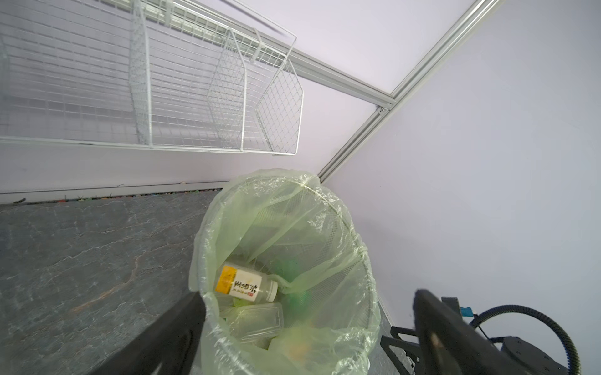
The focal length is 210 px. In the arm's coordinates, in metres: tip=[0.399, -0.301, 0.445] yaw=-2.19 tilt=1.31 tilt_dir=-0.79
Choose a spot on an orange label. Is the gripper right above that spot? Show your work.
Orange label: pixel (228, 274)
Spot straight below the gripper: (208, 361)
Gap right in the image ≈ 0.040 m
Gap up in the image ≈ 0.147 m
Image right, in the arm's axes = (cos(yaw), sin(yaw)) = (cos(-2.19), sin(-2.19)) = (-0.580, -0.814)
Image up, in the arm's axes = (-sin(yaw), cos(yaw)) = (0.814, -0.580)
Move = gap right * image right + gap up * image up = 0.040 * (-0.580, -0.814) + 0.147 * (0.814, -0.580) = (0.096, -0.118) m
Target = tip + move = (0.399, -0.301) + (0.096, -0.118) = (0.495, -0.419) m
Length of the move = sqrt(0.096^2 + (-0.118)^2) = 0.152 m
Lined up (within 0.02 m)? 0.152 >= 0.02, so no
